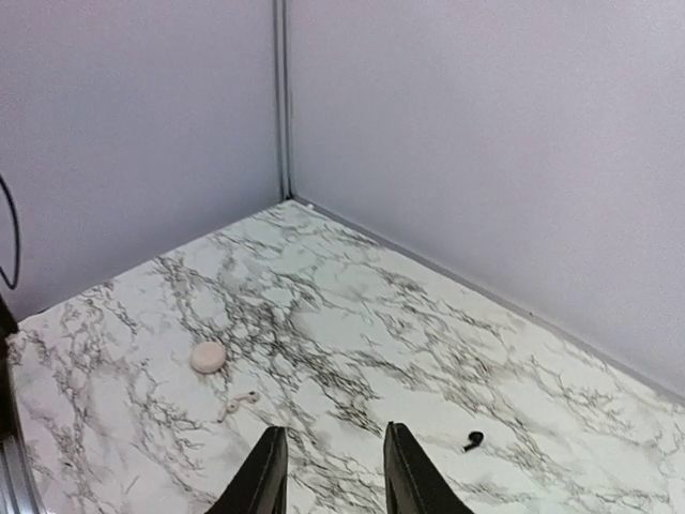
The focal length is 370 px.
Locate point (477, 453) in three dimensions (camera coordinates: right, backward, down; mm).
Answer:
(167, -362, 230)

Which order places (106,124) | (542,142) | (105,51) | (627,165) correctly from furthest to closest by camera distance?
(106,124), (105,51), (542,142), (627,165)

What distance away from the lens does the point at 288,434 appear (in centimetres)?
39.1

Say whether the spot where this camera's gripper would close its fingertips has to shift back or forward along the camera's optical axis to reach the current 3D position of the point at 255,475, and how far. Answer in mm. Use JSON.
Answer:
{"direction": "back", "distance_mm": 26}

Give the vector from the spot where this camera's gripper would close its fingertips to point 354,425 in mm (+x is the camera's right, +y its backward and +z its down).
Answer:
(24, -308, 149)

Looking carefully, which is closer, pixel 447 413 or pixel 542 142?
pixel 447 413

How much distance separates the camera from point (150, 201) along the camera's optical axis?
0.702 m

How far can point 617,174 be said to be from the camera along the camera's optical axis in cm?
39.0

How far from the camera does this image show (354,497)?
0.326m

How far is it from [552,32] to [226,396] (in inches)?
25.57

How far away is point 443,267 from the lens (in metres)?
0.668

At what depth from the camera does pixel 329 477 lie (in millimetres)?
347

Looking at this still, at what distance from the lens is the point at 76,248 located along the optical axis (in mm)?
609

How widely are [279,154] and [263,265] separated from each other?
0.353 m

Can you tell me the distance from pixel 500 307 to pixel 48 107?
854 mm

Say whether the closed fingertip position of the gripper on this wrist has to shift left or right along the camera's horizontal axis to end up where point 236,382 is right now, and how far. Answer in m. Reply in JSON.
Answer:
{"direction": "left", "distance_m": 0.128}

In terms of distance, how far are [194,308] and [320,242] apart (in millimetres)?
284

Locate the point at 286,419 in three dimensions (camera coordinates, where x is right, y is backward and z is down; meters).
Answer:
(-0.056, -0.409, 0.196)

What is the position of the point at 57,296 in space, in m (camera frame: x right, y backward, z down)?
(-0.563, -0.604, 0.084)

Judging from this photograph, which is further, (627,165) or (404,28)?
(404,28)

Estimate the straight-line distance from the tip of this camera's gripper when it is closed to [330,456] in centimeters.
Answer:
32.4

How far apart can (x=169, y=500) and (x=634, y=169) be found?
691 mm

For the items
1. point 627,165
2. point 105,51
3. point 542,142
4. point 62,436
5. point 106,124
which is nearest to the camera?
point 62,436

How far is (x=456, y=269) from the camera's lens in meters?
0.657

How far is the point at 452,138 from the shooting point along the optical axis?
565 millimetres

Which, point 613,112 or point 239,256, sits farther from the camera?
point 239,256

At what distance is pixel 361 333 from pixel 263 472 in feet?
1.536
